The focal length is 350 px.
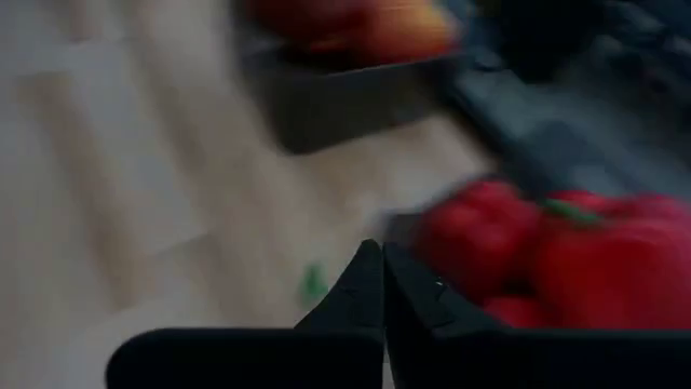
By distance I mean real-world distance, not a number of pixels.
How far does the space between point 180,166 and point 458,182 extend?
212mm

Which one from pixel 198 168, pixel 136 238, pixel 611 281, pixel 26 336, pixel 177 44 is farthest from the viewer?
pixel 177 44

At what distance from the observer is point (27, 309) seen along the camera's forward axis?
173 millimetres

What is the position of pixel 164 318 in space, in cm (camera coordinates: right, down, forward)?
(-9.8, 6.4, 18.5)

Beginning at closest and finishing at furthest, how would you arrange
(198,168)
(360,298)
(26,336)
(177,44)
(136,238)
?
(360,298) < (26,336) < (136,238) < (198,168) < (177,44)

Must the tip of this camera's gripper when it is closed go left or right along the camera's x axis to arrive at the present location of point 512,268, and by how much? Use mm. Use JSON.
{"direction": "right", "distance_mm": 71}

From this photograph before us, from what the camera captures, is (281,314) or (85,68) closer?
(281,314)

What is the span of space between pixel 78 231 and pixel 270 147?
129 mm

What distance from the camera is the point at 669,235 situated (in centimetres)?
13.1

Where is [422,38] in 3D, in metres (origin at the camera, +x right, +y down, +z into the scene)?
(0.051, -0.110, 0.243)

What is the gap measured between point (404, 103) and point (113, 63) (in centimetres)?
22.8

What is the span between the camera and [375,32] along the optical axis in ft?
0.787

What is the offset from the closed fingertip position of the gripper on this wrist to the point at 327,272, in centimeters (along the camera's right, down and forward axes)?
(-2.4, 2.9, 11.3)

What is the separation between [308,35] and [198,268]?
0.163 meters

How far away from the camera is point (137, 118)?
0.815 feet

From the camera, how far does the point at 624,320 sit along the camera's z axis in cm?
13.9

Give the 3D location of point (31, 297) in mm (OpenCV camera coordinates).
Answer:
(-160, 51, 176)

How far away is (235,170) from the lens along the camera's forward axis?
0.245m

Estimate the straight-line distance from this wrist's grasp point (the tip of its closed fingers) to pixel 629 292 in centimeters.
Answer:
10.5

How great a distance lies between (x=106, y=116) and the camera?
0.243m

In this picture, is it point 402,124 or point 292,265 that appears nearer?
point 292,265

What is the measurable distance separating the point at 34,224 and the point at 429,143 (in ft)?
0.916

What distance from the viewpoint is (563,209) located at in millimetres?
174

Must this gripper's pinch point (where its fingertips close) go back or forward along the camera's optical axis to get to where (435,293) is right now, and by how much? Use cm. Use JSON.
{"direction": "back", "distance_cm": 3.7}

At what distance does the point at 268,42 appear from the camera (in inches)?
9.39

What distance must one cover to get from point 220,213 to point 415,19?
0.605ft

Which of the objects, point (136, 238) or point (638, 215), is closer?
point (638, 215)
